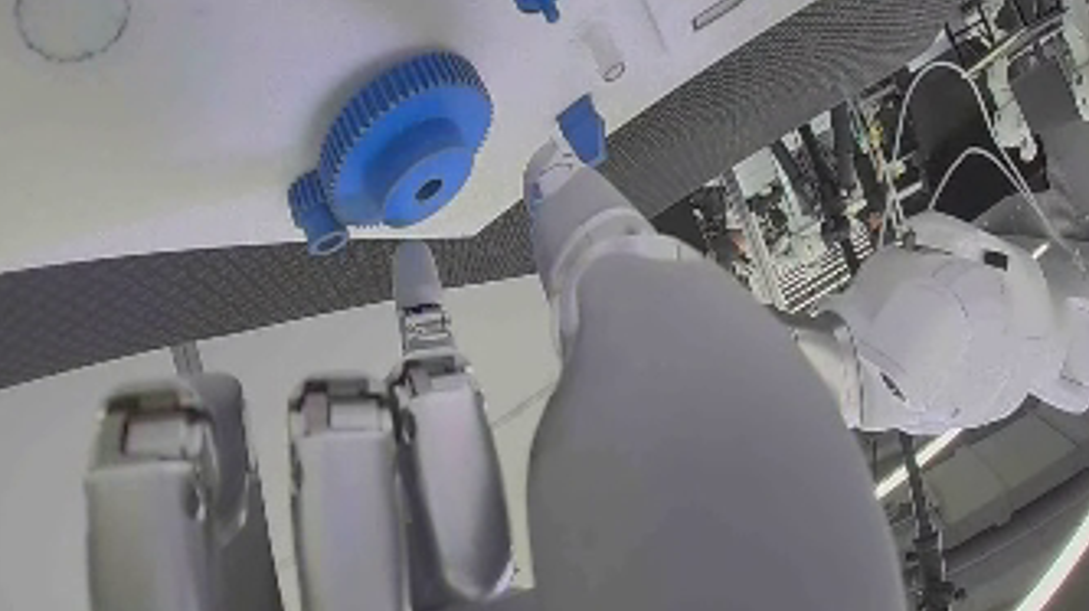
Judging by the image, how wide do you think the blue gear at x=403, y=148 is?
1. 38 mm 2. 59 mm 3. 24 mm
-> 2
At what distance from the camera does the blue gear at x=403, y=148 appear?
1. 193 mm 2. 132 mm
-> 2
